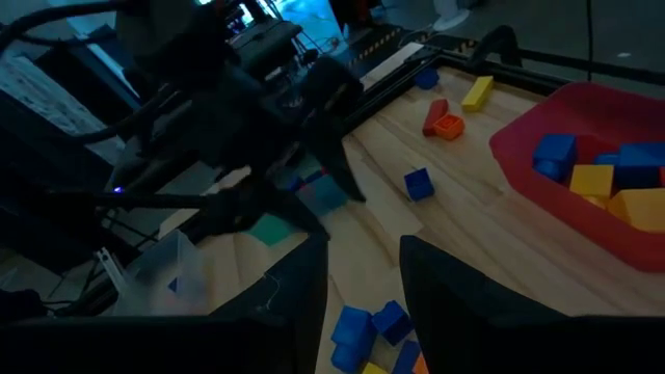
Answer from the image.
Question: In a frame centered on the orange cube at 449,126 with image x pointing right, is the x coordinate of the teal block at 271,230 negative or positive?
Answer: negative

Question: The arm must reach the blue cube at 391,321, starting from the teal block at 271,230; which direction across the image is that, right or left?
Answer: right

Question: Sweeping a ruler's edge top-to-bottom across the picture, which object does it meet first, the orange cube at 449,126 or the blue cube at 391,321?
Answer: the orange cube

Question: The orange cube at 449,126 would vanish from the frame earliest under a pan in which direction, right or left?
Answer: left

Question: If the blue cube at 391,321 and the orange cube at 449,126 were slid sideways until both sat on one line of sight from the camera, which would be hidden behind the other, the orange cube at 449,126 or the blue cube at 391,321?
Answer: the orange cube

